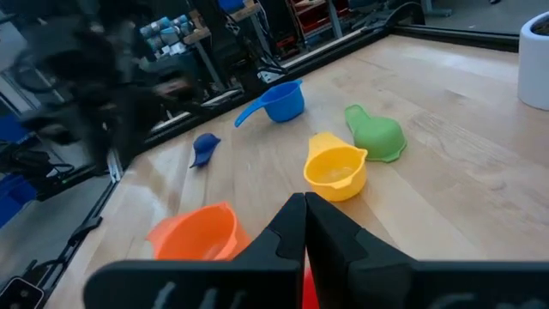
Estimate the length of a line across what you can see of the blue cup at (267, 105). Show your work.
True span ≈ 10.8 cm
Edges: (244, 110), (302, 98)
Apparent span = √((302 − 244)² + (110 − 98)²) = 59 px
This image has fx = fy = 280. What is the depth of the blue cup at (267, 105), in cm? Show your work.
Distance from the camera = focal length × true span ÷ apparent span = 280 × 10.8 ÷ 59 = 51.3 cm
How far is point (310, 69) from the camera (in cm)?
68.5
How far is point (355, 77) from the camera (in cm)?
54.9
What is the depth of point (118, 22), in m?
0.314
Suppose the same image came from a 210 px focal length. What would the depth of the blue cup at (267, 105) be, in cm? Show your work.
Distance from the camera = focal length × true span ÷ apparent span = 210 × 10.8 ÷ 59 = 38.4 cm
